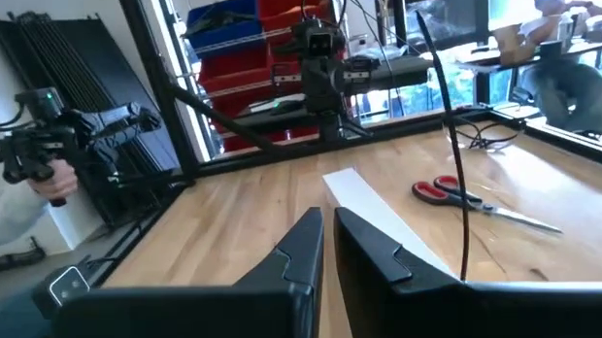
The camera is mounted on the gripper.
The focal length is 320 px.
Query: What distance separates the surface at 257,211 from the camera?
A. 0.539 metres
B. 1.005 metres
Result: A
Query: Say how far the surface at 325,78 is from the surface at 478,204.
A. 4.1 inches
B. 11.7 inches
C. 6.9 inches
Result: B
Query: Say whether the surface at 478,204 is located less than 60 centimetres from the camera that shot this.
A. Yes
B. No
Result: A
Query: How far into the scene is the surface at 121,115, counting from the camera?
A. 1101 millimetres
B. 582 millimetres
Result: B
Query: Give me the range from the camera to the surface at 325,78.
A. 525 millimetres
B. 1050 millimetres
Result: A
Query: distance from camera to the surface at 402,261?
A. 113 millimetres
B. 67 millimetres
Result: B
